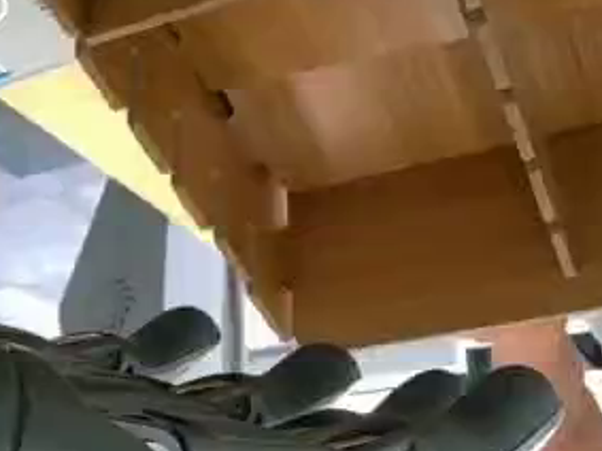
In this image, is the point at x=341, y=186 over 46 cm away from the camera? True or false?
False
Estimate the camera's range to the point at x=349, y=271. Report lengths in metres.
Its depth is about 0.330 m.
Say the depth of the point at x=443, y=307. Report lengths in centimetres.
Close to 31.2 cm.
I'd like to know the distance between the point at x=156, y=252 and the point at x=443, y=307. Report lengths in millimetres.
1151 mm or so.
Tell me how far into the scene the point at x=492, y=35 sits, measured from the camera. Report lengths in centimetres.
About 23.3 cm.
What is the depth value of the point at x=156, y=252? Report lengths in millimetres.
About 1430 mm.
